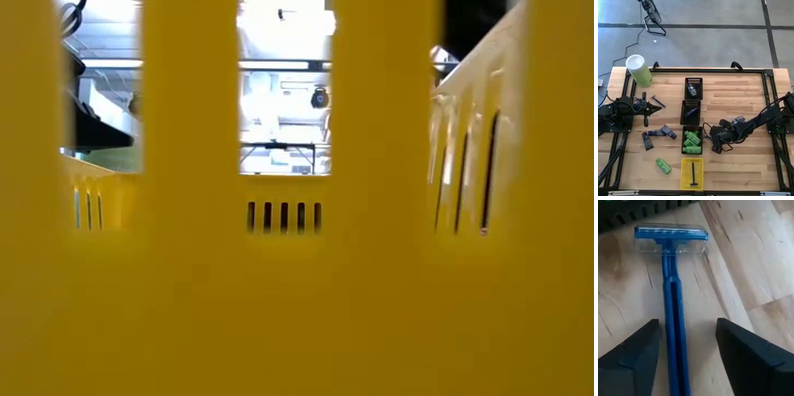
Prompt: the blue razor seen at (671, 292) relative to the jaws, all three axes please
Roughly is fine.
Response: 11 mm left, 17 mm up, 7 mm forward

